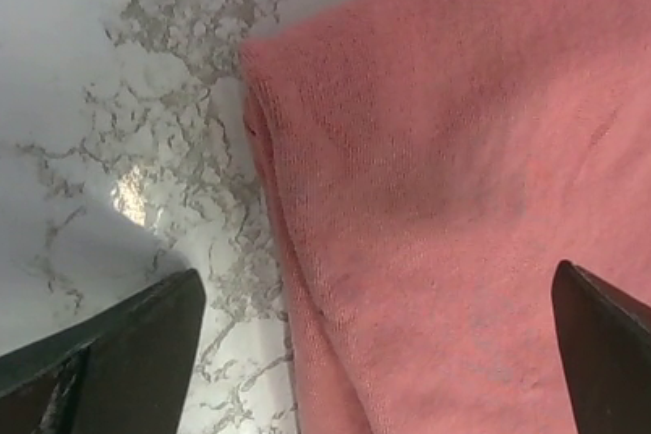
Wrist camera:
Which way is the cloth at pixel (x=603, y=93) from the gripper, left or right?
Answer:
Right
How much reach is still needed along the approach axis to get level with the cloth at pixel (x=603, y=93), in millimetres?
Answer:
47 millimetres
